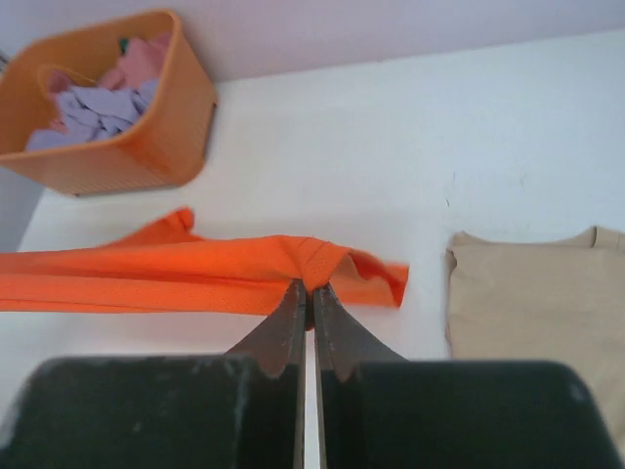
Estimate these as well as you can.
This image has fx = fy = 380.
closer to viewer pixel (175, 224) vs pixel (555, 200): pixel (555, 200)
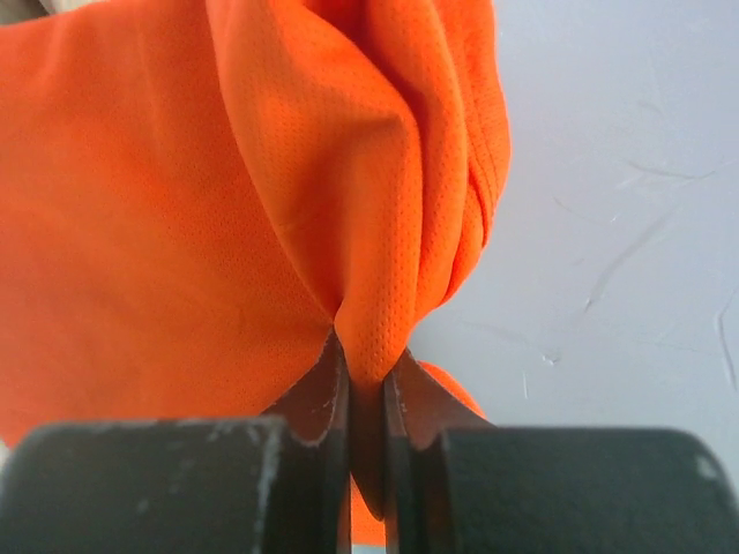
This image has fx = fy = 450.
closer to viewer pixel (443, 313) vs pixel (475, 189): pixel (475, 189)
